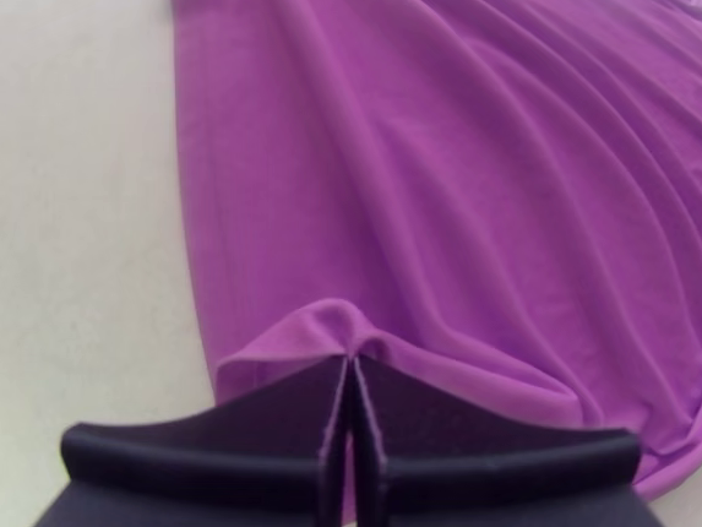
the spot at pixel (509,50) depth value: 21.4 cm
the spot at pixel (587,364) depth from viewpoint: 18.6 cm
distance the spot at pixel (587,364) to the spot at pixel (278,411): 18.1 cm
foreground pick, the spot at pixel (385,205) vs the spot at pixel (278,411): the spot at pixel (278,411)
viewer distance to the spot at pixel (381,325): 17.6 cm
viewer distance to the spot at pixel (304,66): 19.4 cm
